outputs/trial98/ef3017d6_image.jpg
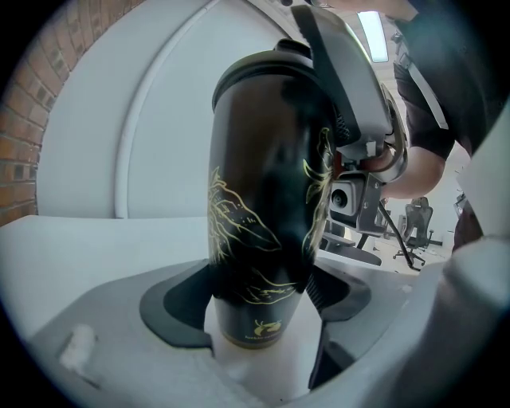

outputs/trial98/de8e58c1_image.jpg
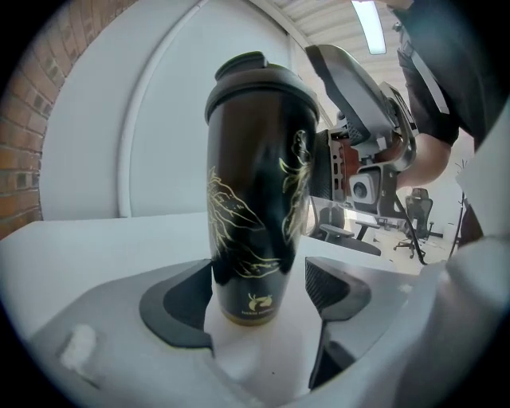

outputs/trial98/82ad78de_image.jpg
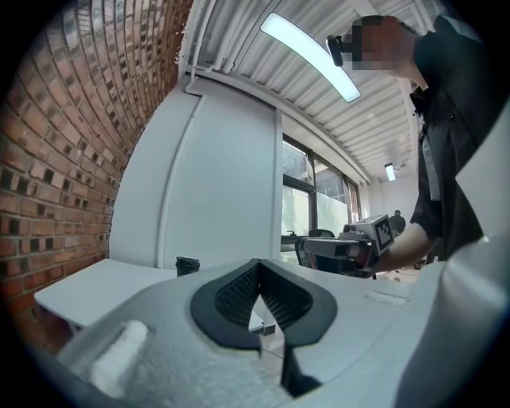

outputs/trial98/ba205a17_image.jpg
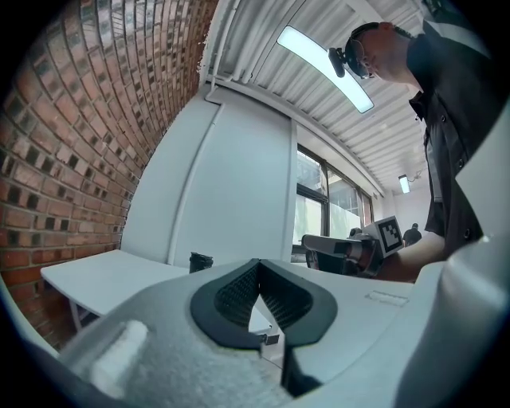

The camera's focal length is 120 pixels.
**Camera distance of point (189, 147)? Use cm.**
89.3 centimeters

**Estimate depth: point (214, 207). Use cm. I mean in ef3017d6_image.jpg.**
7.0 centimeters

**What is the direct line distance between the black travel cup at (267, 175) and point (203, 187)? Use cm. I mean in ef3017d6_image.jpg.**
47.6 centimeters

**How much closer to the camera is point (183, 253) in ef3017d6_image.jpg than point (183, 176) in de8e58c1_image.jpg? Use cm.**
22.9 centimeters

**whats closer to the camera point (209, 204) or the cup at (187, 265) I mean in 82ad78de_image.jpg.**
the cup at (187, 265)

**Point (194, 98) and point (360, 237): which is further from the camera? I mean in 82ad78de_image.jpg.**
point (194, 98)

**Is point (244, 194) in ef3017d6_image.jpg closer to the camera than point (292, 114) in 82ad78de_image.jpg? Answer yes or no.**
yes

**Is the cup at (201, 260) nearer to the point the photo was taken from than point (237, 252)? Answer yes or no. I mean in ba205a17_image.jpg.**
yes

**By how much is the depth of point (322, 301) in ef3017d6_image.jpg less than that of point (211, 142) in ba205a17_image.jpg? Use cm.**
91.1 centimeters

